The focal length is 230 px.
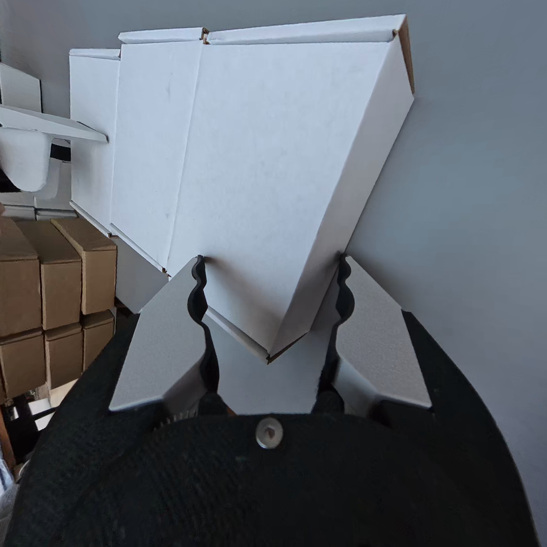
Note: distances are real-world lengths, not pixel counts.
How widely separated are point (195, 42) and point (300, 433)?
0.191 metres

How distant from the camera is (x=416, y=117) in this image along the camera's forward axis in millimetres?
121

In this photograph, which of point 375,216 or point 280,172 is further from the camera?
point 375,216

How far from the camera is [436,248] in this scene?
12.3 centimetres

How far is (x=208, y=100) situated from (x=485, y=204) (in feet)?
0.502

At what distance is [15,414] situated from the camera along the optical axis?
1.339m

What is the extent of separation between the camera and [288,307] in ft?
0.388

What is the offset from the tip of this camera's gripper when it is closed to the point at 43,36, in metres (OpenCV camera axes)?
(-0.404, -0.405, 0.252)

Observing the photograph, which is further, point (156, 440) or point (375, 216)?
point (375, 216)

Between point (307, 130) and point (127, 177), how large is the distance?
0.168 meters

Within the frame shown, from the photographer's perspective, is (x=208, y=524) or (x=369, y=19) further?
(x=369, y=19)

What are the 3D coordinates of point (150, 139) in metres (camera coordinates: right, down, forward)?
(-0.090, -0.098, 0.167)

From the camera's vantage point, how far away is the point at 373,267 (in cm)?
14.3

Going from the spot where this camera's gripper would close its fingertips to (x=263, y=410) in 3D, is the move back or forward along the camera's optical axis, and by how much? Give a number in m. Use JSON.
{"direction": "forward", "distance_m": 0.061}

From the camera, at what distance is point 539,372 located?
10.7cm

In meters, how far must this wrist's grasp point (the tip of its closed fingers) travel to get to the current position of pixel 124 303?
0.317

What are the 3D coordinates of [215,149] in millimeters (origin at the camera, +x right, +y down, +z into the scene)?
(-33, -70, 130)

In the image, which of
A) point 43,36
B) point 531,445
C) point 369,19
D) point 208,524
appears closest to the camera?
point 208,524

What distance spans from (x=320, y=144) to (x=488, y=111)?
8.1 cm

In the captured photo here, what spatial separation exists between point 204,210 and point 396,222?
114 millimetres

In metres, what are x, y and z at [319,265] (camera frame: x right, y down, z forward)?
(0.025, -0.005, 0.123)

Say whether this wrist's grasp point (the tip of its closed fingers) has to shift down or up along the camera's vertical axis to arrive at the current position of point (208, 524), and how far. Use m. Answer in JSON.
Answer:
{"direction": "down", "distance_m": 0.056}

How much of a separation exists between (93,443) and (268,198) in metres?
0.106

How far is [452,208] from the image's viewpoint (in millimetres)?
117

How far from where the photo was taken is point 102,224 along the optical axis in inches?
9.27

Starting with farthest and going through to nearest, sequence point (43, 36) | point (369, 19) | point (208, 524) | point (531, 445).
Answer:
point (43, 36)
point (531, 445)
point (369, 19)
point (208, 524)

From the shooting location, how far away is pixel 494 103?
0.104 meters
